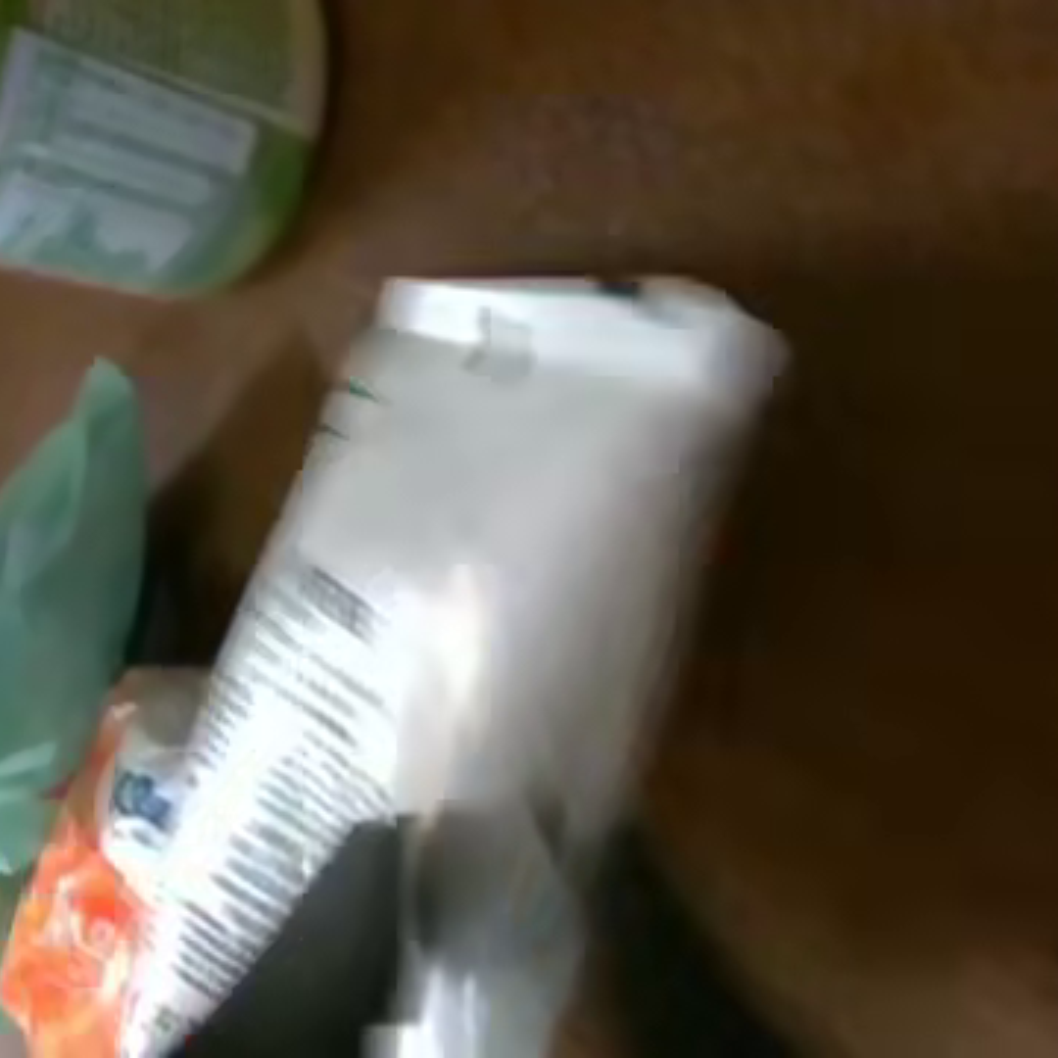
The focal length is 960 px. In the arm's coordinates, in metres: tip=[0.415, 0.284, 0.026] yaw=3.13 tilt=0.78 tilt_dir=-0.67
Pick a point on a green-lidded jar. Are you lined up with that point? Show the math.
Green-lidded jar: pixel (63, 136)
Going straight down, the gripper lands at: (492, 871)
Offset right in the picture ≈ -0.059 m
Offset up in the picture ≈ 0.085 m
Picture right, in the arm's axes = (cos(yaw), sin(yaw)) = (cos(3.13), sin(3.13)) = (-1.000, 0.012)
Picture up, in the arm's axes = (-sin(yaw), cos(yaw)) = (-0.012, -1.000)
Move = offset right × picture right + offset up × picture up = -0.059 × (-1.000, 0.012) + 0.085 × (-0.012, -1.000) = (0.058, -0.086) m
Goal = tip + move = (0.415, 0.284) + (0.058, -0.086) = (0.473, 0.198) m
Length of the move = √(0.058² + (-0.086)²) = 0.104 m
Lined up (within 0.02 m)? 0.104 ≥ 0.02, so no
